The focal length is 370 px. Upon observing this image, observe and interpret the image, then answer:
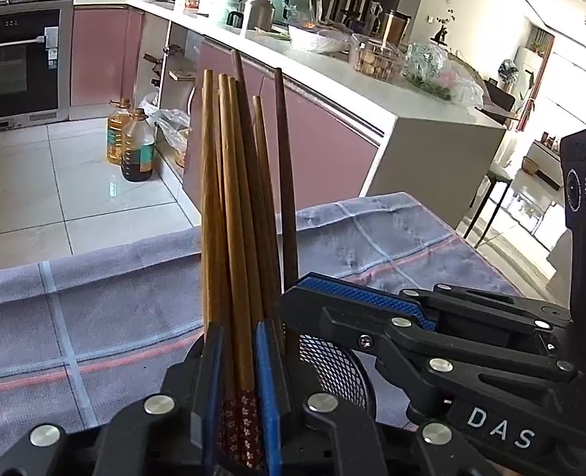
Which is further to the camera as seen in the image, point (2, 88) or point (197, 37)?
point (2, 88)

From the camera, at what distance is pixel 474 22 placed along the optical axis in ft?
13.867

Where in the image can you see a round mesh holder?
(333, 378)

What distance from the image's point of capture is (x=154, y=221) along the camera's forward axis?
1.453 meters

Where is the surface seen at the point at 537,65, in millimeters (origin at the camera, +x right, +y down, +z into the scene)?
(4444, -2946, 5011)

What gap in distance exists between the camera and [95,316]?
0.813ft

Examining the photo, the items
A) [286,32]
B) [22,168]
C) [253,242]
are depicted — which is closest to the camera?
[253,242]

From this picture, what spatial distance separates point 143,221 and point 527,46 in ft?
23.055

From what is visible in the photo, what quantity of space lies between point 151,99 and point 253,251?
179.0 centimetres

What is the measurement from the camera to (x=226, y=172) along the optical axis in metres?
0.150

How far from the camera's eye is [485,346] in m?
0.105

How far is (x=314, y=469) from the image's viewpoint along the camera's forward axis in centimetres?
6.6

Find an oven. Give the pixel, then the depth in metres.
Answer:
[0, 69], 1.431 metres

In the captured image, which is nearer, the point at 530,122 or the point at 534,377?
the point at 534,377

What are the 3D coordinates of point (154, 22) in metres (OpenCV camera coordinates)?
(-0.631, -1.051, 1.494)

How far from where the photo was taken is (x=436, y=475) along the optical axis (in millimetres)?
57

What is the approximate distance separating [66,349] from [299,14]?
154.3cm

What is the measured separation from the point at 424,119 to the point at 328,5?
3.207 metres

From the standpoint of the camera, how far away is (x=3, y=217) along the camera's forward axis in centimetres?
119.4
